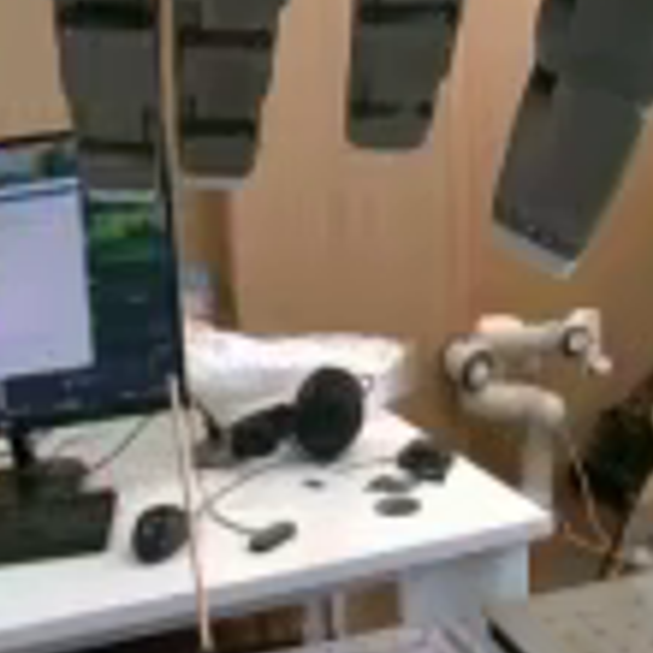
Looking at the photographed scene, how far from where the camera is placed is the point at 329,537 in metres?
0.963

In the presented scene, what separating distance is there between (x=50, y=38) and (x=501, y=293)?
1725 millimetres

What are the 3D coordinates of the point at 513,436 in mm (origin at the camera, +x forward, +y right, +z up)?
(3090, 672, -310)

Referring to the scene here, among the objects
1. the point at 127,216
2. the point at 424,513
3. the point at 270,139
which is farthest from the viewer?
the point at 270,139

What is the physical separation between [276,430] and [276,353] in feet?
0.328

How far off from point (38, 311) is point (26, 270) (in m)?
0.049

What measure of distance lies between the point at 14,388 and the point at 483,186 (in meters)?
2.192

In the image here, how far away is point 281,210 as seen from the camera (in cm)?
276.1

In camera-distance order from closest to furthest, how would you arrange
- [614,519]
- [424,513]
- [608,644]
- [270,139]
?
[608,644] → [424,513] → [270,139] → [614,519]

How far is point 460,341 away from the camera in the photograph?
2.971 m

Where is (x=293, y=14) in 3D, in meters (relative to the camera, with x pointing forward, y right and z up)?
(2.759, -0.117, 0.765)

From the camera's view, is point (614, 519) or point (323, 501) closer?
point (323, 501)

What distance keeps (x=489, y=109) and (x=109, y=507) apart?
90.06 inches

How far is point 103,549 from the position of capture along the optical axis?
3.180 ft

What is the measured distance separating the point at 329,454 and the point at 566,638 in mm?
630

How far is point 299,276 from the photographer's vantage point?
2.791 metres

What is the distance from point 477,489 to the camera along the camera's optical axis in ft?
3.516

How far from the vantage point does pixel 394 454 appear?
121.5 cm

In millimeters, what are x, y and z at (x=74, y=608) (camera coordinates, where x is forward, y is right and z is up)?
(833, -271, -229)

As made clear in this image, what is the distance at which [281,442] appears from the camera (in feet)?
4.096

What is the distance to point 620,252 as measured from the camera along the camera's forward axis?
326.5 cm

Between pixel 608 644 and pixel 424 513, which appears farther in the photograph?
pixel 424 513
